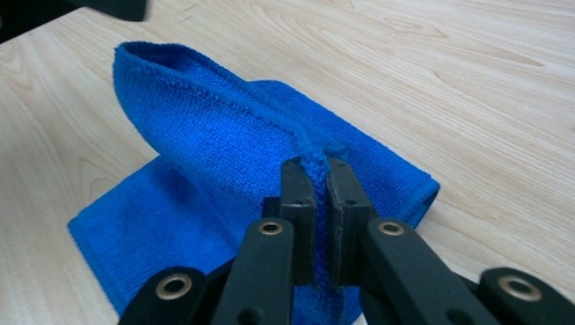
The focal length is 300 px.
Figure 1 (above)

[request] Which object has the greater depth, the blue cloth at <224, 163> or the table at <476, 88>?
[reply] the table
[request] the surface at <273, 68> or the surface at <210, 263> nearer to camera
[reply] the surface at <210, 263>
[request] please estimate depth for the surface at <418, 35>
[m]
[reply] approx. 0.259 meters
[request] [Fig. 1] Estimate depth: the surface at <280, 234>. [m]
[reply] approx. 0.067 meters
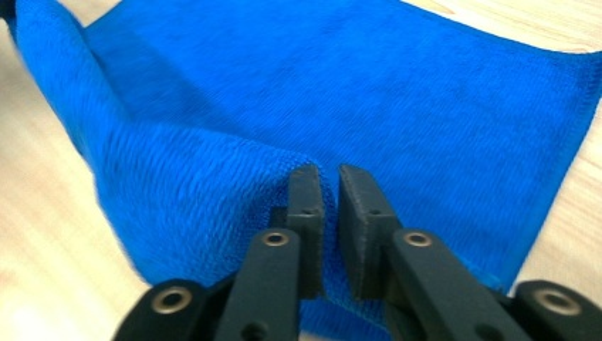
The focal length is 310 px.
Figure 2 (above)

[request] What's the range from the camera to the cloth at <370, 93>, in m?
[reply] approx. 0.171 meters
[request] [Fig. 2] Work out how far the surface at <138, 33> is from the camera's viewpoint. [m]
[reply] approx. 0.214 meters
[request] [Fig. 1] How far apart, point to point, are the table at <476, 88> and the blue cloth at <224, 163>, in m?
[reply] approx. 0.196 meters
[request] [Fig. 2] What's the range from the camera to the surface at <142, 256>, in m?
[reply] approx. 0.108 meters
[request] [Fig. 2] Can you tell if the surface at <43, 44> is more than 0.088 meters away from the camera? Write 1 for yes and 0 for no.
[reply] 1
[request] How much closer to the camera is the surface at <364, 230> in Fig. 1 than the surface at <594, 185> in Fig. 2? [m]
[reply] 0.067 meters
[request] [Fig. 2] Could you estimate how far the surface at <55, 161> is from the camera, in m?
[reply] approx. 0.172 meters
